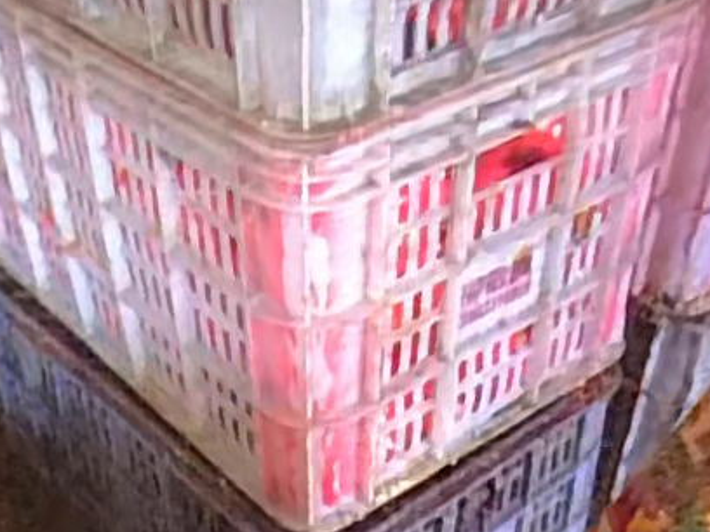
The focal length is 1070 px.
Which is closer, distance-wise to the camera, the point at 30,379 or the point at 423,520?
the point at 423,520

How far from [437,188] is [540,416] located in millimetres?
250

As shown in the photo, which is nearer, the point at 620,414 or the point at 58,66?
the point at 58,66

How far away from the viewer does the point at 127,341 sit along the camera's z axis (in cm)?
73.0

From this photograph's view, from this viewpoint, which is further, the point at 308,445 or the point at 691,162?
the point at 691,162

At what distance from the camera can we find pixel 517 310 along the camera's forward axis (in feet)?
2.328

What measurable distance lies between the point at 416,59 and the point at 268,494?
0.960 feet

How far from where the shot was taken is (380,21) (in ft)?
1.728

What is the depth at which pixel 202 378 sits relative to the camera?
66.5 centimetres

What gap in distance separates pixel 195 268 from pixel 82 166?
0.108 metres

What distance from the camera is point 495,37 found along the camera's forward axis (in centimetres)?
59.0

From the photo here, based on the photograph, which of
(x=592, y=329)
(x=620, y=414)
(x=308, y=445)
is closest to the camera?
(x=308, y=445)

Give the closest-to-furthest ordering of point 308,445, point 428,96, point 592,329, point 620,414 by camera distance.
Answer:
1. point 428,96
2. point 308,445
3. point 592,329
4. point 620,414

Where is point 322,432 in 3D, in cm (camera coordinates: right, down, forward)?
(-1.9, 9.9, 63.3)

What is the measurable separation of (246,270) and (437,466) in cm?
21.5

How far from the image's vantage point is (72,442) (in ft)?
2.686

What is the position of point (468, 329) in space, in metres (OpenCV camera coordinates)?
(0.071, 0.041, 0.680)

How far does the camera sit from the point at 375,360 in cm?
62.7

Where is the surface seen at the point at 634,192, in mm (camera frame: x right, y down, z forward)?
(190, -49, 753)

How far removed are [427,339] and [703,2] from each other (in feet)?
0.943

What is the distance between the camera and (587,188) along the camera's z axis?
70.3 cm

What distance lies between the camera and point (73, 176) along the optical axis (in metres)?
0.673

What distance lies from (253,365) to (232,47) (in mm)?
193
